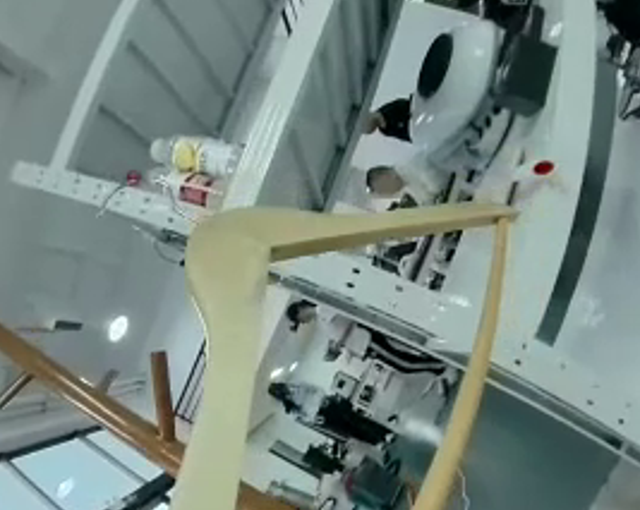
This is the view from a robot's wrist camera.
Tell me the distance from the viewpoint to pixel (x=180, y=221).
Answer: 551 mm from the camera.
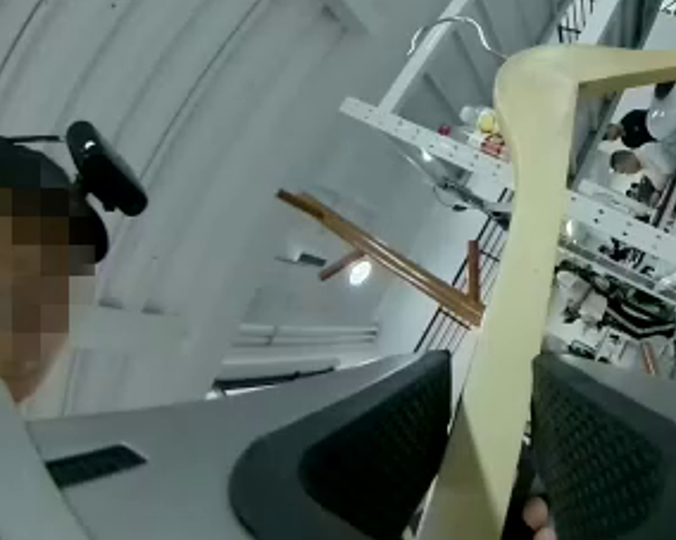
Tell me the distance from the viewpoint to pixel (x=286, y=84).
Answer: 1703 mm from the camera.
